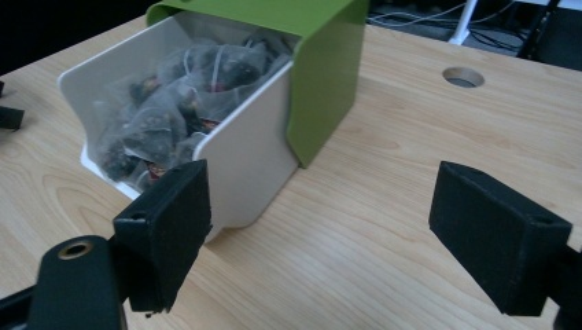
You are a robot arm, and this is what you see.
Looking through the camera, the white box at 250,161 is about 20 centimeters away.
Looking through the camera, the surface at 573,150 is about 29 centimeters away.
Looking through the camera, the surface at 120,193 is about 28 centimeters away.
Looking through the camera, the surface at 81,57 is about 46 centimeters away.
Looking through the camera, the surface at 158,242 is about 7 centimeters away.
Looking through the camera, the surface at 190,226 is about 8 centimeters away.
